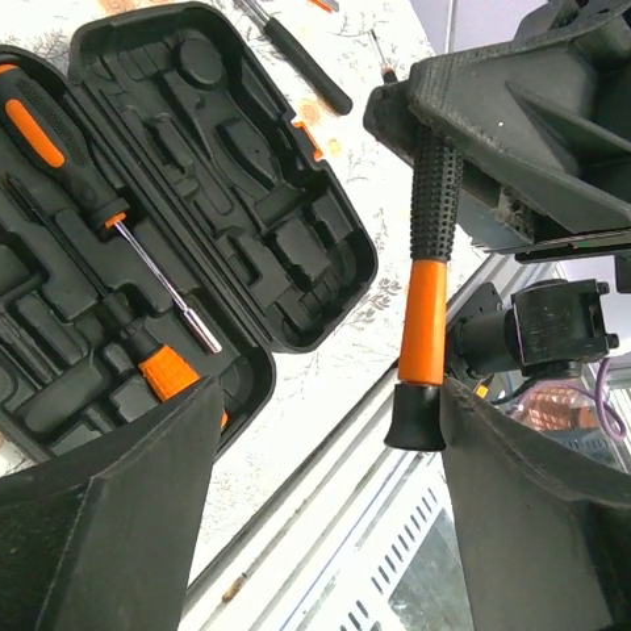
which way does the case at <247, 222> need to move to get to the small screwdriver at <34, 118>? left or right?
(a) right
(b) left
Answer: b
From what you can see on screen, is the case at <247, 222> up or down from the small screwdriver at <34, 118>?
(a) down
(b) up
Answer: a
